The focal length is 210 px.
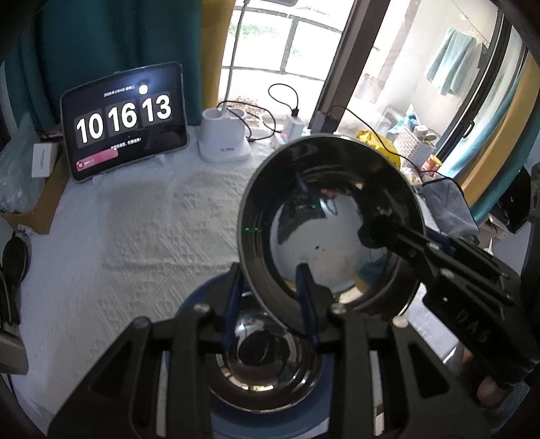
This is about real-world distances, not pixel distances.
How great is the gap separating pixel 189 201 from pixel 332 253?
24.0 cm

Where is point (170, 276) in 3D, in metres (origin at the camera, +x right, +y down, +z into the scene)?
(-0.123, 0.072, 0.231)

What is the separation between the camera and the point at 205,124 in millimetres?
345

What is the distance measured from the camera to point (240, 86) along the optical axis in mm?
1526

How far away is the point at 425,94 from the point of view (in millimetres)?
1401

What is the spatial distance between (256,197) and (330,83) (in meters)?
0.561

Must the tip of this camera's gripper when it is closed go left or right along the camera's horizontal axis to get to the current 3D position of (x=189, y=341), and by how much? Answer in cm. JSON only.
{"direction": "left", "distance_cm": 2.6}

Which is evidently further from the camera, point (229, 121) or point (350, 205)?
point (229, 121)

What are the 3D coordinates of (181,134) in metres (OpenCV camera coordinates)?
(-0.163, -0.159, 0.339)

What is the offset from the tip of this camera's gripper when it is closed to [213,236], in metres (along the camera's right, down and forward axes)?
(-0.076, -0.010, 0.148)

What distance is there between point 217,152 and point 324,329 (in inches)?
14.35

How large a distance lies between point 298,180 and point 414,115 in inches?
22.62

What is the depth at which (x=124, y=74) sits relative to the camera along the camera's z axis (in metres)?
0.226

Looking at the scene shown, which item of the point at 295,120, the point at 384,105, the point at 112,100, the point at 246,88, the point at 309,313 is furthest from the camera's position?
the point at 384,105

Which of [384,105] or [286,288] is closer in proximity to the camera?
[286,288]

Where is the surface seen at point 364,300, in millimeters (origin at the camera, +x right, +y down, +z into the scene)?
(64, 54, 119)

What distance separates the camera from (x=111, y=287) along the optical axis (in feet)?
0.649

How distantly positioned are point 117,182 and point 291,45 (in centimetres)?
189.6

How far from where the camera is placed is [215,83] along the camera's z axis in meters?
0.341

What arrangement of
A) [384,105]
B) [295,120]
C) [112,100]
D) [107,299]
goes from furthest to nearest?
[384,105]
[295,120]
[112,100]
[107,299]

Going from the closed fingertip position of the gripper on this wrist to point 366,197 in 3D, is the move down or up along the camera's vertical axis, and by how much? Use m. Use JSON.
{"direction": "up", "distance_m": 0.051}

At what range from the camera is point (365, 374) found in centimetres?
4.3

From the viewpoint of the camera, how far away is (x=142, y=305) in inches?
7.88

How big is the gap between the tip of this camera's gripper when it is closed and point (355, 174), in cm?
9.0

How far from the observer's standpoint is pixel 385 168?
0.117 meters

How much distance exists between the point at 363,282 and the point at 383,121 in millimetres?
926

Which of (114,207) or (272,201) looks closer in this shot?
(272,201)
